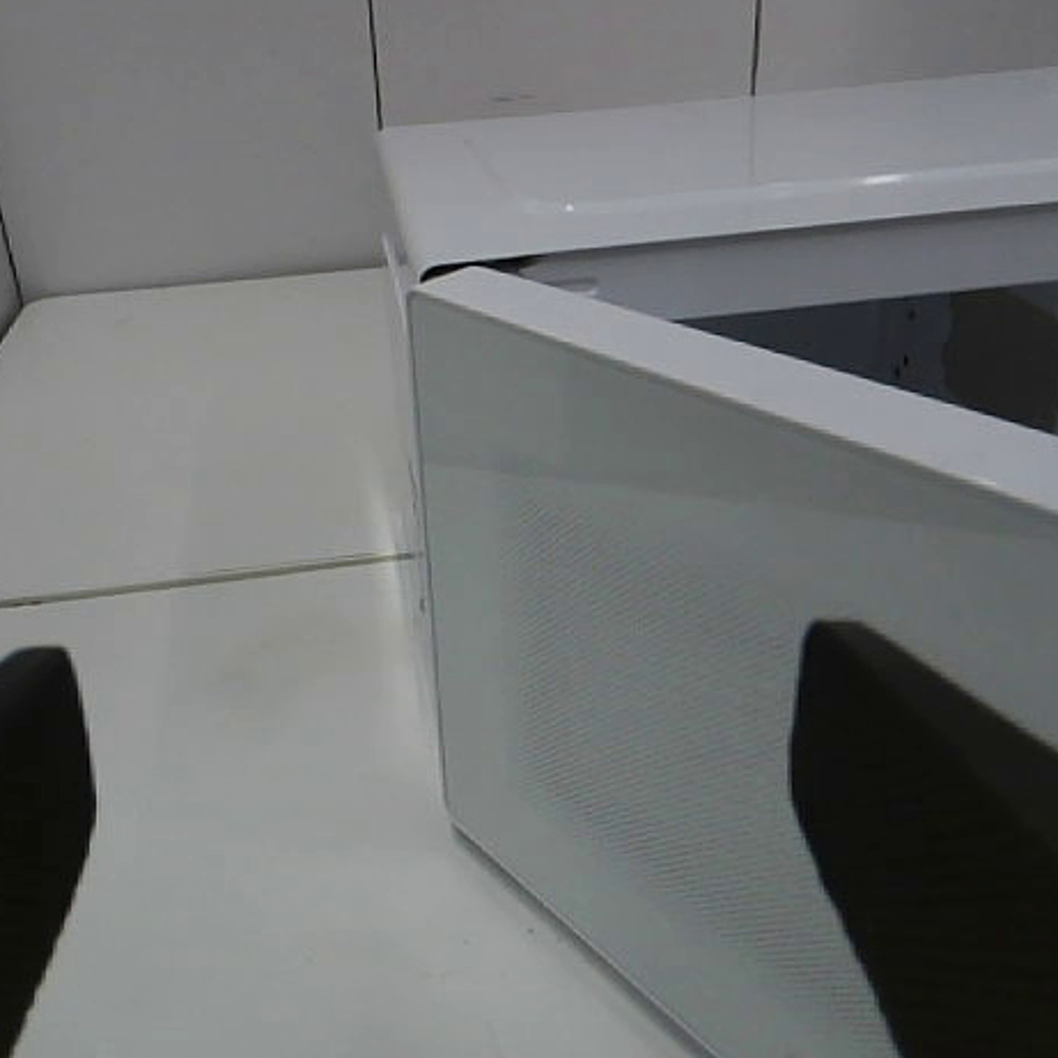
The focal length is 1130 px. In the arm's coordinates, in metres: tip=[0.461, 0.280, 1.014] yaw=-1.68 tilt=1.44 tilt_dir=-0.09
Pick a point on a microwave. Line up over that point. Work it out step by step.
Microwave: at (795, 444)
Spot straight below the gripper: below the picture
Offset right in the picture ≈ 0.085 m
Offset up in the picture ≈ 0.156 m
Picture right, in the arm's axes = (cos(yaw), sin(yaw)) = (cos(-1.68), sin(-1.68)) = (-0.109, -0.994)
Picture up, in the arm's axes = (-sin(yaw), cos(yaw)) = (0.994, -0.109)
Move = offset right × picture right + offset up × picture up = 0.085 × (-0.109, -0.994) + 0.156 × (0.994, -0.109) = (0.146, -0.101) m
Target = tip + move = (0.461, 0.280) + (0.146, -0.101) = (0.607, 0.179) m
Distance to move = √(0.146² + (-0.101)²) = 0.178 m
Lined up to begin with (within 0.02 m)? 0.178 ≥ 0.02, so no
